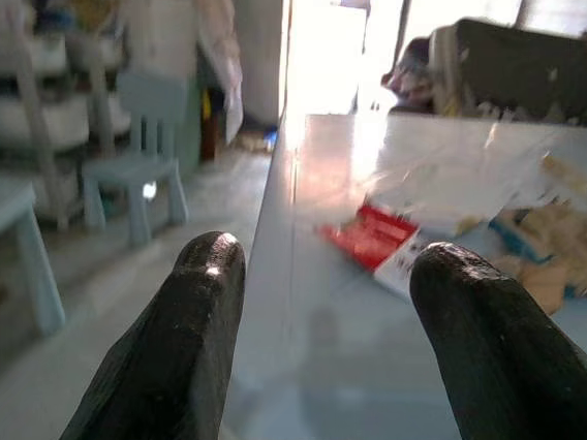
How far does the camera sit from the point at [438, 171], in inches? Number only.

20.1

What's the depth to the point at [357, 415], in inches? Number only.

8.3

What distance is there between the point at [406, 161] and the point at [357, 415], in inches? Number only.

17.2

Please report the distance between the lens and the point at [517, 177]. Answer in inches. Number only.

18.2

Is the distance from the camera to the point at [371, 250] greater than the distance to the point at [271, 345]? Answer yes or no.

Yes

From the camera, how far is the point at [406, 161], in inches? Number only.

23.2

Checking: how far is the point at [289, 326] from my camera right now, in inches? Number only.

9.9

Can you measure the point at [438, 171] to the point at [371, 250], in inches? Number only.

9.4

